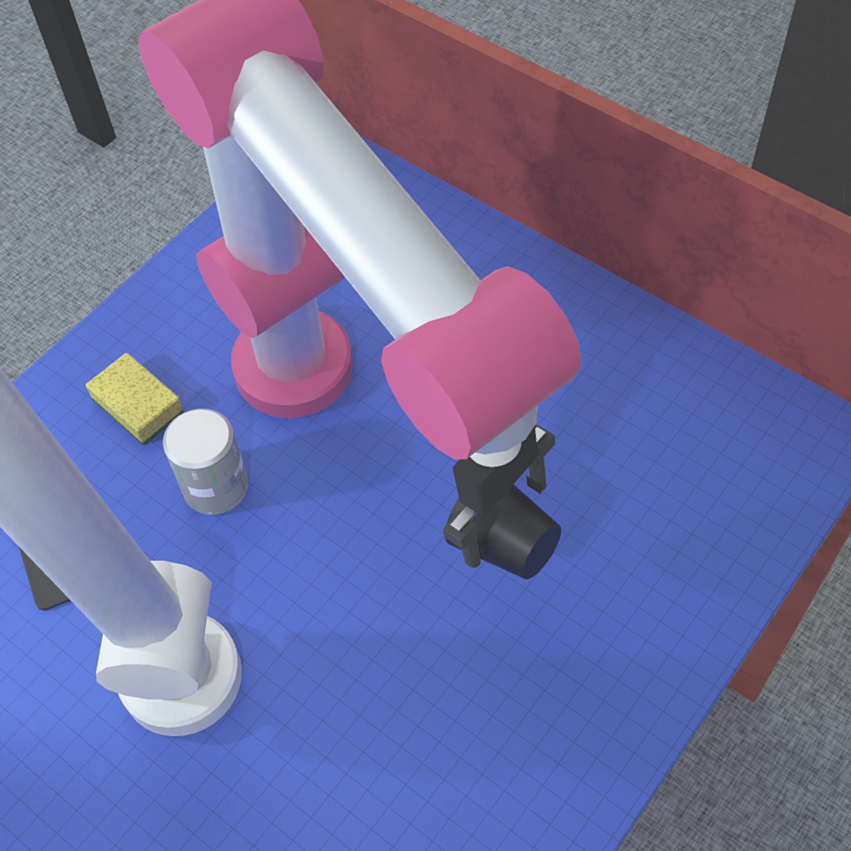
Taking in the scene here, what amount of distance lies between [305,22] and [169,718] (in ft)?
2.185

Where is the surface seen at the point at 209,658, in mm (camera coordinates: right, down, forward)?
(-216, 233, 1229)

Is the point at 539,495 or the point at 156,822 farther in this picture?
the point at 539,495

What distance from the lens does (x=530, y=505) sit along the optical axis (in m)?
1.170

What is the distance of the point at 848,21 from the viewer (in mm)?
2239

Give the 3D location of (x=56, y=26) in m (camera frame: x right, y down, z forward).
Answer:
(-0.790, -0.854, 2.626)

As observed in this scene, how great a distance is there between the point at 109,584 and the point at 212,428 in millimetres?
320

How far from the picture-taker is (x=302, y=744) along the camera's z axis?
121.9 cm

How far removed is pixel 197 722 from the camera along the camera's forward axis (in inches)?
47.57

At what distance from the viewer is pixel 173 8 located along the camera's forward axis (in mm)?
3183

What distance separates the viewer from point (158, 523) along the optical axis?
1.357m

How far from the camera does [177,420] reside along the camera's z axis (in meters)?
1.297

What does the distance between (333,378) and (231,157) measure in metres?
0.372

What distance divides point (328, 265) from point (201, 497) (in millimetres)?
286

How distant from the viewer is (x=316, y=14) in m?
1.531

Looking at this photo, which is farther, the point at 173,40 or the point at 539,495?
the point at 539,495

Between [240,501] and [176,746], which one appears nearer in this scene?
[176,746]
